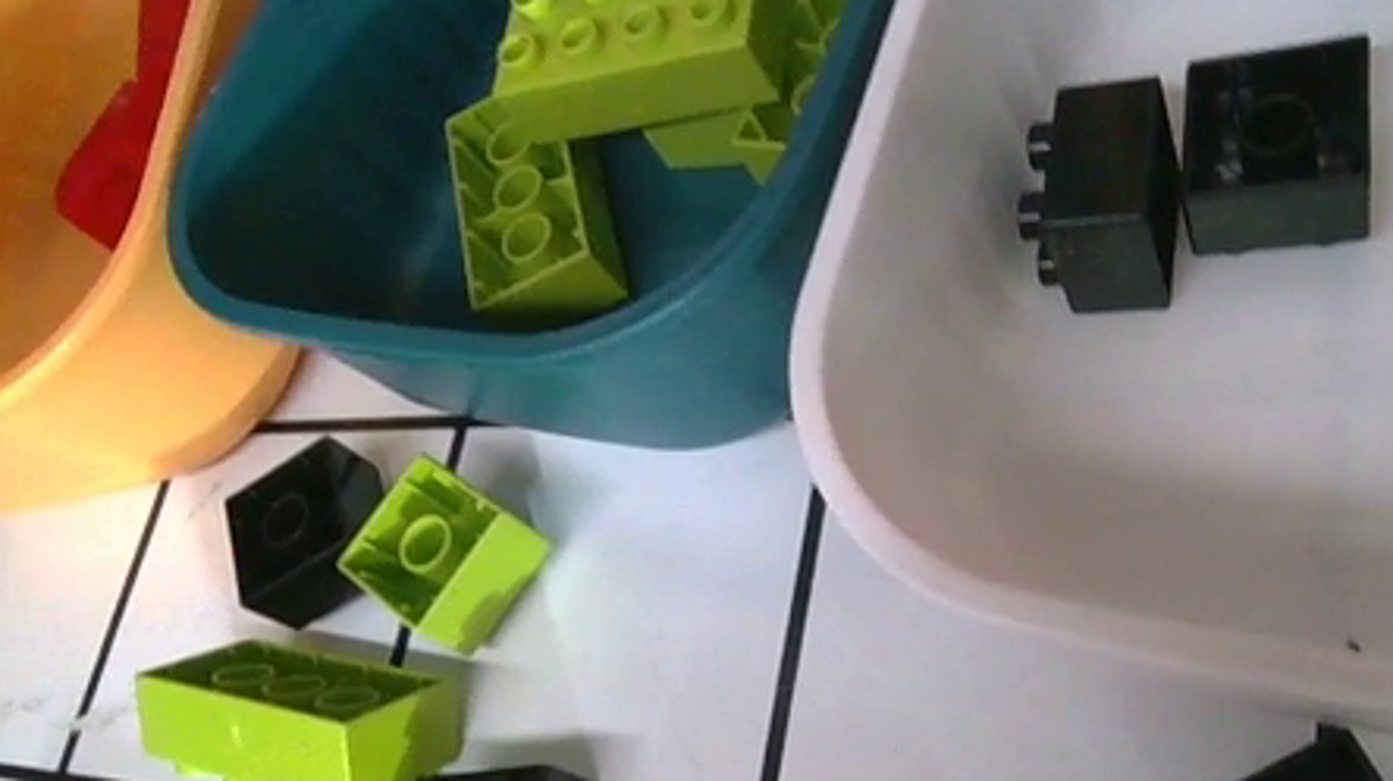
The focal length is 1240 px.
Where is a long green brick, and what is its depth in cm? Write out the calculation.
Position in the image: (660, 36)
Edges: (497, 66), (789, 6)
Size in pixels = sqrt((789 - 497)^2 + (66 - 6)^2) = 298 px
Physical size: about 6.6 cm
Depth = focal length * physical size / size in pixels = 1240 * 6.6 / 298 = 27.5 cm
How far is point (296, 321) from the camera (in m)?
0.24
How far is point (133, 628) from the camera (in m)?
0.33
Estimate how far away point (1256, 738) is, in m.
0.21
